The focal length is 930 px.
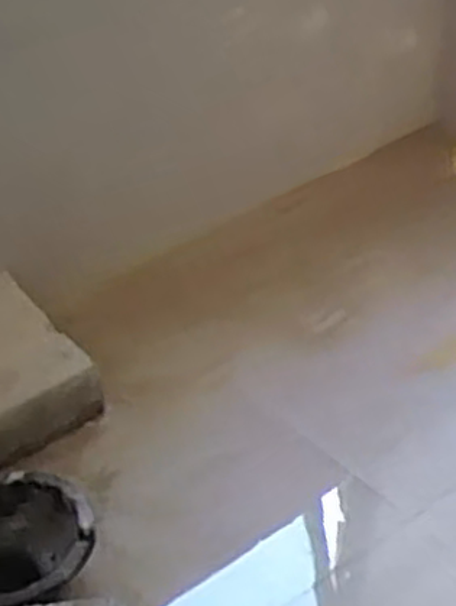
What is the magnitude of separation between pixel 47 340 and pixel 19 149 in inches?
21.25

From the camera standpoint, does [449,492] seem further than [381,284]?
No

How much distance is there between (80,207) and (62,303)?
1.364ft

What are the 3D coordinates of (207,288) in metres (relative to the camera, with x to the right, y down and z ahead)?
(-0.035, -0.024, 1.603)

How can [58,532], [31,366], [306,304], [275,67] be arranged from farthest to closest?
[275,67]
[306,304]
[31,366]
[58,532]

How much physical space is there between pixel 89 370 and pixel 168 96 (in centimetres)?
65.8

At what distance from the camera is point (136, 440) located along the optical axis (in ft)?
4.395

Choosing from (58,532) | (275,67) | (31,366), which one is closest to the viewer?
(58,532)

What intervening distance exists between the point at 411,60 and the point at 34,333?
1.082 meters

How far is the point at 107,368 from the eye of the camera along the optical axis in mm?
1446

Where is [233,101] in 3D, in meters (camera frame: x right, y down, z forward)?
(0.010, -0.389, 1.859)

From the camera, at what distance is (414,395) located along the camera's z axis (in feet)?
4.572

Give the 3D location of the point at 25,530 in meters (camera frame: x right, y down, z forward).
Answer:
(-0.261, 0.293, 1.167)

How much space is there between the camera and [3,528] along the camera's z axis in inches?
46.23

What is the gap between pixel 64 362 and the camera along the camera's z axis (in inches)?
52.54

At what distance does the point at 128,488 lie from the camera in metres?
1.238

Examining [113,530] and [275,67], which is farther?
[275,67]

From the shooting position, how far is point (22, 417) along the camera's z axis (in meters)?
1.264

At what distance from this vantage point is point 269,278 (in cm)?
162.9

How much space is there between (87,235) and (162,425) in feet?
2.220

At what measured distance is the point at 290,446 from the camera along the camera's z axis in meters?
1.320

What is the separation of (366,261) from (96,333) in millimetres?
508

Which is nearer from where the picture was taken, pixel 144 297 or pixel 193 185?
pixel 144 297
